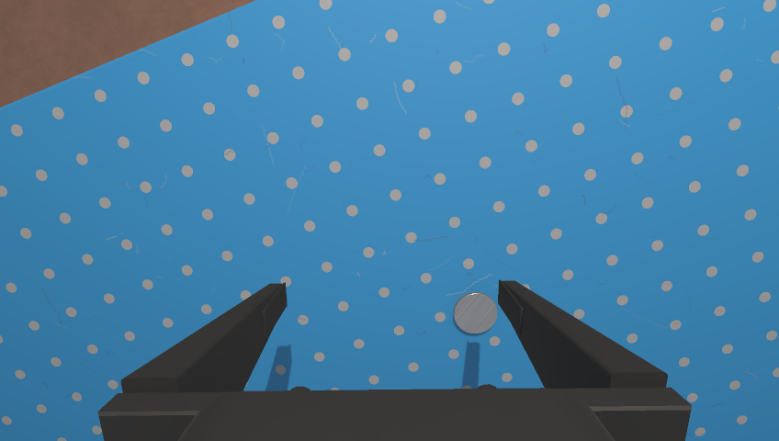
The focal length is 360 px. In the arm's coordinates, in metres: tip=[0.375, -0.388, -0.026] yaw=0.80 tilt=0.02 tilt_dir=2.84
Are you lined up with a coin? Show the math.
Coin: pixel (475, 312)
Where the gripper would land: (392, 264)
Error right in the image ≈ 0.041 m
Error up in the image ≈ -0.025 m
Image right, in the arm's axes = (cos(yaw), sin(yaw)) = (cos(0.80), sin(0.80)) = (0.697, 0.717)
Image up, in the arm's axes = (-sin(yaw), cos(yaw)) = (-0.717, 0.697)
Move = error right × image right + error up × image up = 0.041 × (0.697, 0.717) + (-0.025) × (-0.717, 0.697) = (0.047, 0.012) m
Target = tip + move = (0.375, -0.388) + (0.047, 0.012) = (0.422, -0.376) m
Distance to move = √(0.047² + 0.012²) = 0.049 m
Lined up (within 0.02 m)? 0.049 ≥ 0.02, so no
